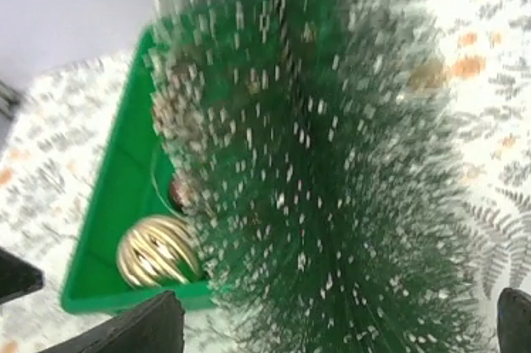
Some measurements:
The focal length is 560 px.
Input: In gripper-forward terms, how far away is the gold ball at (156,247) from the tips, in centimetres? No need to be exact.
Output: 21 centimeters
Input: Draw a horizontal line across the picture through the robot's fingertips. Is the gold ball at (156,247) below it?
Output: No
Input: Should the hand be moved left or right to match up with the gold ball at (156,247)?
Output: Left
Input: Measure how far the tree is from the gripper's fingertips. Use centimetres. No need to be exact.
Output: 6 centimeters
